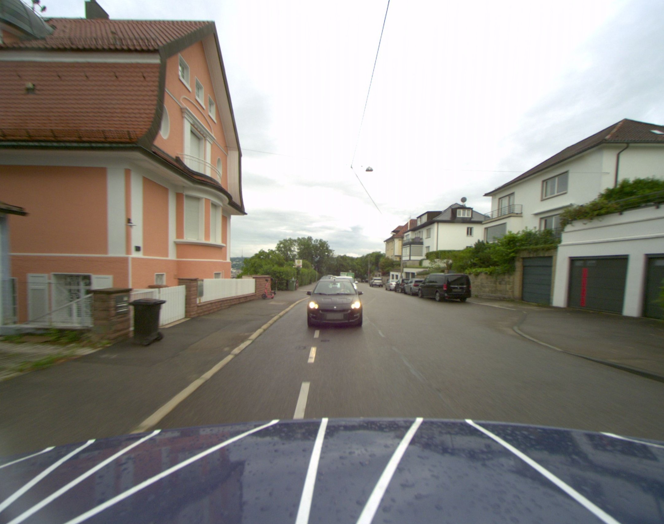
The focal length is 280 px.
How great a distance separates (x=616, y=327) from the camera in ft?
31.6

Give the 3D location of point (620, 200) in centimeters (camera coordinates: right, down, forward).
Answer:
(1399, -293, 1416)

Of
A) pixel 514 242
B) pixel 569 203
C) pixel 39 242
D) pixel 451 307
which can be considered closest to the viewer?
pixel 39 242

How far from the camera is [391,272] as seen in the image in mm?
53837

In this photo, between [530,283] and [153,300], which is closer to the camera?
[153,300]

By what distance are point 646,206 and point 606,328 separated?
565 cm

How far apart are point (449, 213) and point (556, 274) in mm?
36808

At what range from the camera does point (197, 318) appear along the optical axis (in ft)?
29.3

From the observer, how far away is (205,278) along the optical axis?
11.9 meters

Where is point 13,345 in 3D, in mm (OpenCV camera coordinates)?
(-6176, 1613, 5172)

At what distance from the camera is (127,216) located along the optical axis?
858 cm

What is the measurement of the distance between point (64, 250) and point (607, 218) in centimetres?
2066

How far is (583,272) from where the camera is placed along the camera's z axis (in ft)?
43.9

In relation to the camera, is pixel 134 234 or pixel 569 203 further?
pixel 569 203

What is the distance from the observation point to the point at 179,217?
36.8ft

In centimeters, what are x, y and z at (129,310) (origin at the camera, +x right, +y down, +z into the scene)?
(-403, 97, 540)

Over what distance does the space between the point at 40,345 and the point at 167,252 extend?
5841mm

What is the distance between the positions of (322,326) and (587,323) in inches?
399

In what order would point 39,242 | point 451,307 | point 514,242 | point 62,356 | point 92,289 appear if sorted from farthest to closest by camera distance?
point 514,242 > point 451,307 > point 92,289 > point 39,242 > point 62,356

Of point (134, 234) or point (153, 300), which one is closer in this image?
point (153, 300)

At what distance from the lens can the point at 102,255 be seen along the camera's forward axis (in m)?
8.47

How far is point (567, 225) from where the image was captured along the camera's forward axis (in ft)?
47.9

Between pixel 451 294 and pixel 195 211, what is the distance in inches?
601
